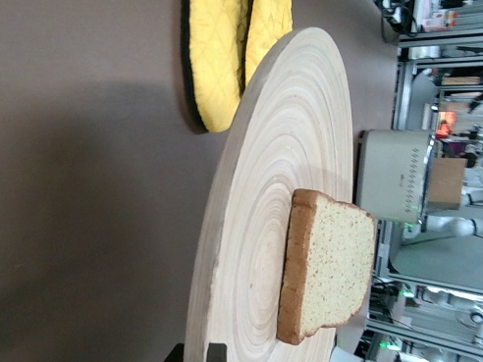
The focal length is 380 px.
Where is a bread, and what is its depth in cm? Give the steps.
Pixel: (331, 237)
Edges: (320, 326), (336, 201)
Apparent size = sqrt((336 - 320)^2 + (326 - 201)^2) = 126 px
Actual size ≈ 9.3 cm
Depth = focal length * actual size / apparent size = 380 * 9.3 / 126 = 28.0 cm
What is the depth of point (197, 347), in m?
0.125
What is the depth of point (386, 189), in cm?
101.3
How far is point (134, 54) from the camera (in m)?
0.294
